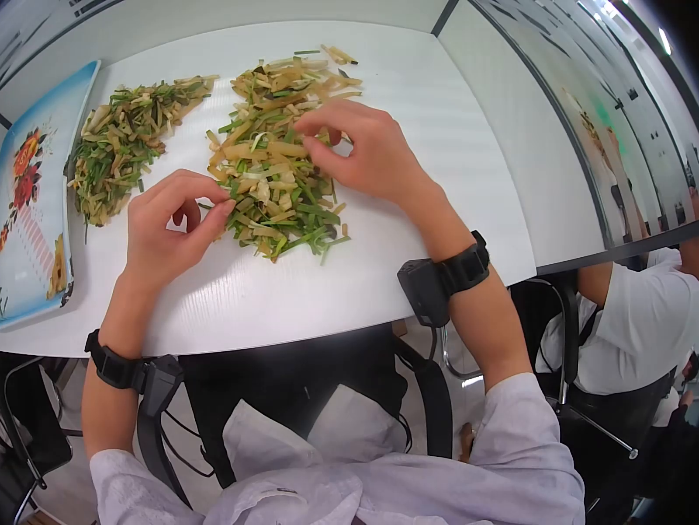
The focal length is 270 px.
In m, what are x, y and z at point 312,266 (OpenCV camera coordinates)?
(-0.036, 0.004, 0.264)

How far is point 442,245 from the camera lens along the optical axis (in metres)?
0.25

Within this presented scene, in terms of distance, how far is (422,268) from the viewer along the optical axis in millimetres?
246

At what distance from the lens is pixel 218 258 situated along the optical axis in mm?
244

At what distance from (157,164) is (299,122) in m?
0.18

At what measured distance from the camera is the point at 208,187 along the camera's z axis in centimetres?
17.5

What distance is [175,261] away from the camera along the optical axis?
18.6 cm

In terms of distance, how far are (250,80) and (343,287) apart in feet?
0.90

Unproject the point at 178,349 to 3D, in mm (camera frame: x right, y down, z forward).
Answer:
(-171, 91, 221)

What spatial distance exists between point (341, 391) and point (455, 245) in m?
0.30

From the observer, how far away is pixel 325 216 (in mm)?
262

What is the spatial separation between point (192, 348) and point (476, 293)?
0.29 meters

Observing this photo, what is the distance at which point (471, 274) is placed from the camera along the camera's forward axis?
240 millimetres

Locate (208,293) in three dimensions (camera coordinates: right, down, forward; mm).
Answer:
(-139, 32, 238)

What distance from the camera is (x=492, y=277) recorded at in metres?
0.25

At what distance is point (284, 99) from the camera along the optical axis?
10.29 inches

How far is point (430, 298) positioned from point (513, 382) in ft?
0.46
